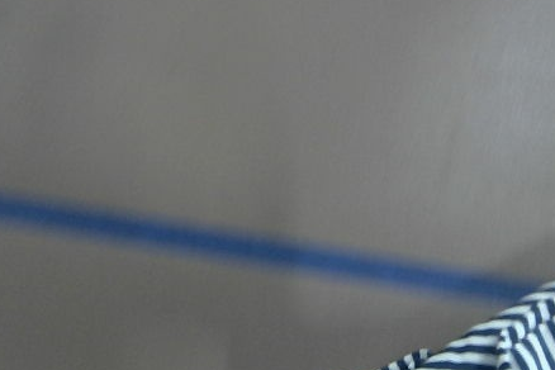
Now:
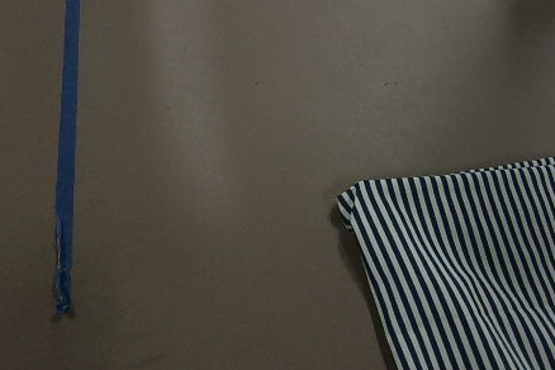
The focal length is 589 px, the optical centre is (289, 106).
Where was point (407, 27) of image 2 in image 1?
out of view
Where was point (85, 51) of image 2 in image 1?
out of view
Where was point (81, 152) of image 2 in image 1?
out of view
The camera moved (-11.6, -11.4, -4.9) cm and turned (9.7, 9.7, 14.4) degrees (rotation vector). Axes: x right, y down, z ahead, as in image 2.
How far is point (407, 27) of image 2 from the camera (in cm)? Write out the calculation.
Match in image 1: out of view, so can't triangulate
Depth ≈ 44.7 cm
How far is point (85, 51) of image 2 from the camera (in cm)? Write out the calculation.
Match in image 1: out of view, so can't triangulate
Depth ≈ 39.9 cm
